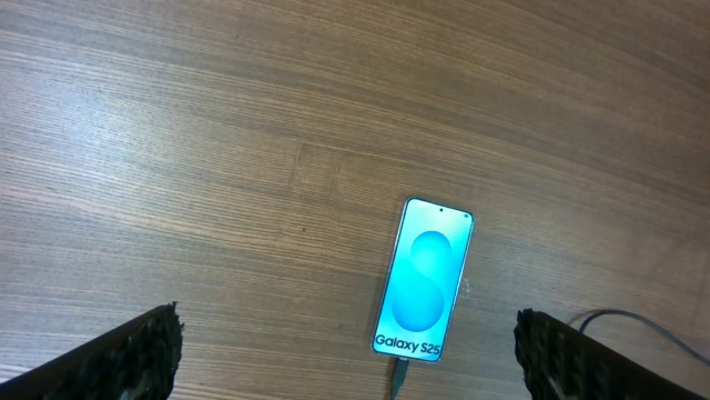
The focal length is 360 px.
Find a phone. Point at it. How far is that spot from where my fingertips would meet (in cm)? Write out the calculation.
Where the fingertips would meet: at (352, 328), depth ~ 9.5 cm
Phone: at (435, 232), depth ~ 33.6 cm
Ahead = object depth - fingertip depth = 33.6 - 9.5 = 24.1 cm
Right of the fingertips ~ 7.5 cm
Down from the fingertips ~ -0.4 cm
Distance = sqrt(ahead**2 + right**2 + down**2) = sqrt(24.1**2 + 7.5**2 + (-0.4)**2) = 25.2 cm
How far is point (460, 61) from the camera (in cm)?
35.0
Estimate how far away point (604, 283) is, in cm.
38.5
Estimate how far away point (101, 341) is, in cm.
7.1
